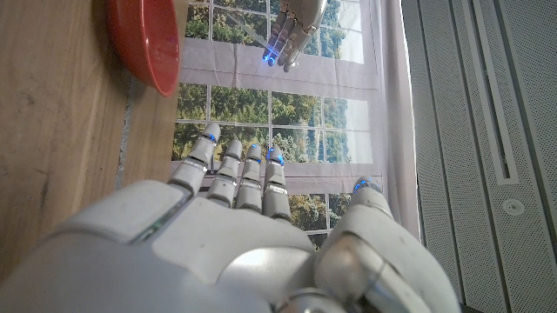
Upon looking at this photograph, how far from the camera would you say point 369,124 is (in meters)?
0.750

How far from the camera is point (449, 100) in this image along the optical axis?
1263 mm

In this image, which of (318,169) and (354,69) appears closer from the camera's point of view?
(318,169)

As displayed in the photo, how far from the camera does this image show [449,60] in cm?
128.3

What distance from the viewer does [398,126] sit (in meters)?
0.762

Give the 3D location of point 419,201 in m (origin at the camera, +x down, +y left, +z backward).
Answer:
(0.247, -0.976, -1.378)

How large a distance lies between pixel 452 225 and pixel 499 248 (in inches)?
8.32

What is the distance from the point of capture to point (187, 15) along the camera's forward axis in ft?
2.096

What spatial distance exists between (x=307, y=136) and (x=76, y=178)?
1.878ft

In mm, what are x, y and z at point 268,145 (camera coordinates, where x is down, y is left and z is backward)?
(-54, 44, -637)

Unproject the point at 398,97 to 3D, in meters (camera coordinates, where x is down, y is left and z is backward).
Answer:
(-0.244, -0.467, -0.783)

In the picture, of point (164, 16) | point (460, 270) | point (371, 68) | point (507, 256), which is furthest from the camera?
point (460, 270)

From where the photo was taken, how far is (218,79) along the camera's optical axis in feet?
2.059

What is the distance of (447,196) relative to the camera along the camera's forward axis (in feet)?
4.057

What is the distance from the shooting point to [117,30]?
237mm

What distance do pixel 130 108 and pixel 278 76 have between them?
1.571ft

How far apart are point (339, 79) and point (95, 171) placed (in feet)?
2.434

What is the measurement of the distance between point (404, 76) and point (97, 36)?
936 millimetres

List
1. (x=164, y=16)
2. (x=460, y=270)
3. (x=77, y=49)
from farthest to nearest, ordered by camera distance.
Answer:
1. (x=460, y=270)
2. (x=164, y=16)
3. (x=77, y=49)

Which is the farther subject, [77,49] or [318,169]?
[318,169]

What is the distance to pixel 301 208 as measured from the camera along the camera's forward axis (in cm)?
63.9

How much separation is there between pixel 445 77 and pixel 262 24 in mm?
1305

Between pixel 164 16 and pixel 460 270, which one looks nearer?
pixel 164 16
